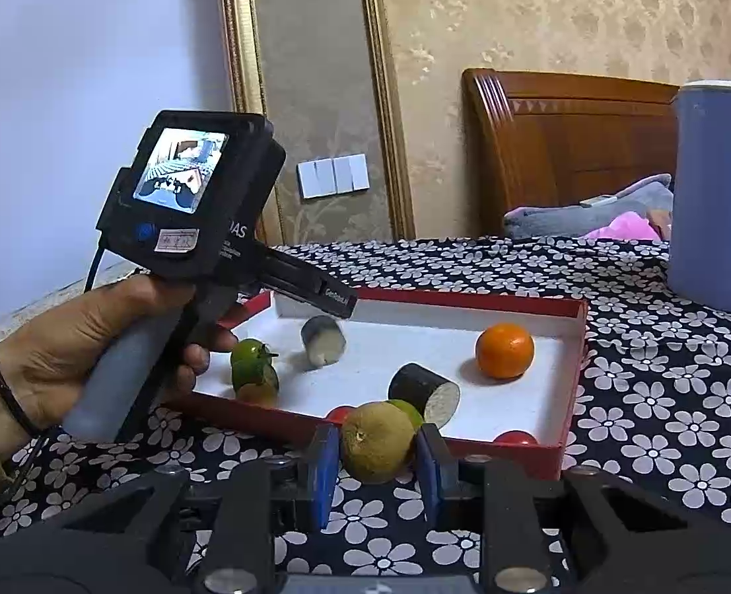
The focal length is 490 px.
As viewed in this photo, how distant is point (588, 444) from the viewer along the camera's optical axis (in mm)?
264

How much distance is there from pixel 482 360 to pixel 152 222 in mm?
237

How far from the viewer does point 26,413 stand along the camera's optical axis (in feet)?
0.703

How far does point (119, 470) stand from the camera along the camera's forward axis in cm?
28.3

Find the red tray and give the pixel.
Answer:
[568,379]

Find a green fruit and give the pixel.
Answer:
(248, 354)

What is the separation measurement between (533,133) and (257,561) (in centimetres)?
141.2

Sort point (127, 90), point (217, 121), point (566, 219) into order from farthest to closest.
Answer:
point (566, 219), point (127, 90), point (217, 121)

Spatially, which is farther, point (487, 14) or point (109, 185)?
point (487, 14)

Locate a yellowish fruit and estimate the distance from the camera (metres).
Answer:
(377, 449), 0.128 metres

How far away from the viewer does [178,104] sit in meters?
1.107

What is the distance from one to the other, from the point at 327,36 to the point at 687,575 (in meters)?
1.268

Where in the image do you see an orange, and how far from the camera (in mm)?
[504, 351], 334 mm

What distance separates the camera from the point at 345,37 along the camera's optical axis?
1121 millimetres

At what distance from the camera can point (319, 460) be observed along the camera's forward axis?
10.6 cm

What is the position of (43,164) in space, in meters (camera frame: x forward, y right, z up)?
(0.969, -0.770, 0.323)

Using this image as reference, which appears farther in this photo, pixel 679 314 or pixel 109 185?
pixel 109 185

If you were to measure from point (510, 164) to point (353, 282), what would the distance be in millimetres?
821

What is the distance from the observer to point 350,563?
203mm

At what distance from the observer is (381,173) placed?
4.051 ft

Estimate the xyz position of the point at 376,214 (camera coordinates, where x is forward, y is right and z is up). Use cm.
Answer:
(125.7, 2.8, 21.2)
